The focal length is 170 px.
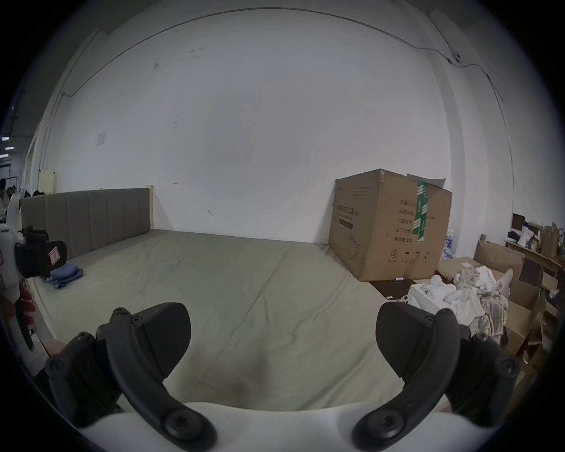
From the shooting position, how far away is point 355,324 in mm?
392

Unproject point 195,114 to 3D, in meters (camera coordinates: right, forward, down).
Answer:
(-0.708, 1.042, -0.912)

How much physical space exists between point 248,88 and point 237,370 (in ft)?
5.20

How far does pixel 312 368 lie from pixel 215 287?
40.4 centimetres

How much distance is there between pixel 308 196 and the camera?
118.7 cm

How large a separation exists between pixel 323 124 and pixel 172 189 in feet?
4.22

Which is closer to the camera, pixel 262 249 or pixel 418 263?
pixel 418 263

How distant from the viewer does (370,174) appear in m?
0.65

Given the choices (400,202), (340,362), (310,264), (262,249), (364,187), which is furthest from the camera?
(262,249)

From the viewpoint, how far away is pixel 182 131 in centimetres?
106.5

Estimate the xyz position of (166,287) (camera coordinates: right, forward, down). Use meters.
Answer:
(-0.397, 0.456, 0.210)

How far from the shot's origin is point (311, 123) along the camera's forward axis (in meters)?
1.08

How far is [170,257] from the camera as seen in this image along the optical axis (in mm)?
696

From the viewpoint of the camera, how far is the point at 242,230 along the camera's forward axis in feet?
3.99

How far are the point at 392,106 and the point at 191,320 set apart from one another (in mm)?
1899

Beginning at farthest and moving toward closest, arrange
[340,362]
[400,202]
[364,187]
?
[364,187] > [400,202] > [340,362]

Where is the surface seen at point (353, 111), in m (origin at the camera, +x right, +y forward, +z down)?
(0.564, 1.048, -0.914)

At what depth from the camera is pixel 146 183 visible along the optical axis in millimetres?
1123

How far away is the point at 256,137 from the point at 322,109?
555mm

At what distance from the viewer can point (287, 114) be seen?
1.06 metres

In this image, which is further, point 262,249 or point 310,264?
point 262,249

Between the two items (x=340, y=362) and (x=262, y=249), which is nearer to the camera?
(x=340, y=362)

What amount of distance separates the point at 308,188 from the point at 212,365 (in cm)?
113.7
